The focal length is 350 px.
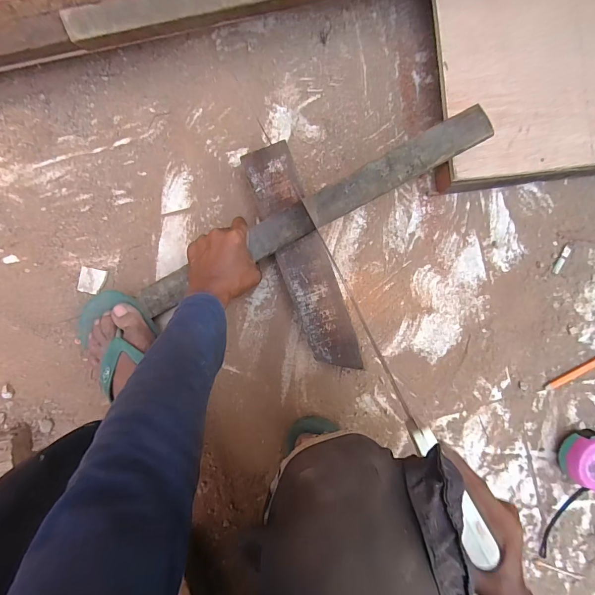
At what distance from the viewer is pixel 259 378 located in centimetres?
53.6

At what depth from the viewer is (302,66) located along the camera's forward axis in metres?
0.53

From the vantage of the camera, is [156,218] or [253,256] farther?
[156,218]

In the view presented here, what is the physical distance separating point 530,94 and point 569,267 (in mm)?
260

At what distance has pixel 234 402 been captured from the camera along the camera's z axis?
21.12 inches

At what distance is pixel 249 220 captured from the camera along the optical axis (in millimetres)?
528

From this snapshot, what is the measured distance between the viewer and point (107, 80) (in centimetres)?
51.9

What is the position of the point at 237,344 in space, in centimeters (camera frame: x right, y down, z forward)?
(-9.2, 7.3, 53.6)

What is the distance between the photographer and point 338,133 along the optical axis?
530 mm

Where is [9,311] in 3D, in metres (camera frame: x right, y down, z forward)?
(-0.436, 0.021, 0.527)

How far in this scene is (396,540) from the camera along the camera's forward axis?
0.18 meters

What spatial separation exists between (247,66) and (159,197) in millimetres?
237

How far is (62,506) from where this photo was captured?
21.8cm

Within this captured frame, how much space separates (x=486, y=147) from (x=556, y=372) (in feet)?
1.18

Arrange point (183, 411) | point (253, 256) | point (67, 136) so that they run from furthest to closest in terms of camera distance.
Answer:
1. point (67, 136)
2. point (253, 256)
3. point (183, 411)

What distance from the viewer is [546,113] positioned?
0.48 meters

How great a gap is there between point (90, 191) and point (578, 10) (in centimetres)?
73.5

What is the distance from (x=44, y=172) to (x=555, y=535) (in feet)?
3.18

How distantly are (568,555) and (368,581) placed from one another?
61.1 cm

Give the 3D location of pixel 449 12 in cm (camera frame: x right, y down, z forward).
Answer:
(20.8, -38.9, 47.6)

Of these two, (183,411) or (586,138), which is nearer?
(183,411)

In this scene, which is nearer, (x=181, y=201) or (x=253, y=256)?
(x=253, y=256)

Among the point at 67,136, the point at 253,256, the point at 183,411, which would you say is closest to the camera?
the point at 183,411
